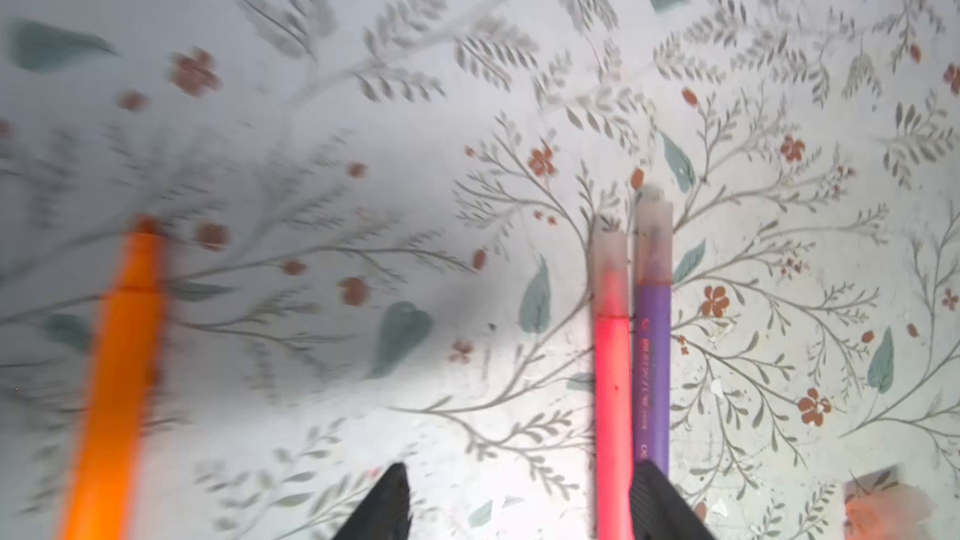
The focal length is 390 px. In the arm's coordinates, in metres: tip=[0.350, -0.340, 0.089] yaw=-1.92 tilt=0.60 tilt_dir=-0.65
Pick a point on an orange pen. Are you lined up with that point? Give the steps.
Orange pen: at (98, 512)
Going straight down, the gripper lands at: (483, 410)
Gap right in the picture ≈ -0.128 m
Gap up in the picture ≈ -0.020 m
Picture right, in the arm's axes = (cos(yaw), sin(yaw)) = (cos(-1.92), sin(-1.92)) = (-0.342, -0.940)
Picture up, in the arm's axes = (-sin(yaw), cos(yaw)) = (0.940, -0.342)
Move = gap right × picture right + gap up × picture up = -0.128 × (-0.342, -0.940) + (-0.020) × (0.940, -0.342) = (0.025, 0.127) m
Goal = tip + move = (0.350, -0.340) + (0.025, 0.127) = (0.375, -0.213) m
Length of the move = √(0.025² + 0.127²) = 0.129 m
Lined up (within 0.02 m)? 0.129 ≥ 0.02, so no
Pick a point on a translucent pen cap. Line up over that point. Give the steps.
Translucent pen cap: at (654, 207)
Going straight down, the gripper lands at: (483, 410)
Gap right in the picture ≈ 0.077 m
Gap up in the picture ≈ 0.082 m
Picture right, in the arm's axes = (cos(yaw), sin(yaw)) = (cos(-1.92), sin(-1.92)) = (-0.342, -0.940)
Picture up, in the arm's axes = (-sin(yaw), cos(yaw)) = (0.940, -0.342)
Move = gap right × picture right + gap up × picture up = 0.077 × (-0.342, -0.940) + 0.082 × (0.940, -0.342) = (0.051, -0.100) m
Goal = tip + move = (0.350, -0.340) + (0.051, -0.100) = (0.401, -0.440) m
Length of the move = √(0.051² + (-0.100)²) = 0.112 m
Lined up to begin with (within 0.02 m)? 0.112 ≥ 0.02, so no
